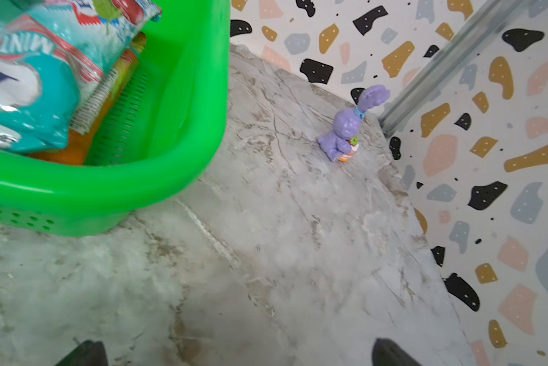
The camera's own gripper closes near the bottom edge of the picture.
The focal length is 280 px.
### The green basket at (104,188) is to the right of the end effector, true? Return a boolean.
False

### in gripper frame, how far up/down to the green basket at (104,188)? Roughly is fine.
Up by 5cm.

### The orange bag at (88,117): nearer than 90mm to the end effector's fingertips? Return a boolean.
False

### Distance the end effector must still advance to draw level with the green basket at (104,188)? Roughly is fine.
2cm.

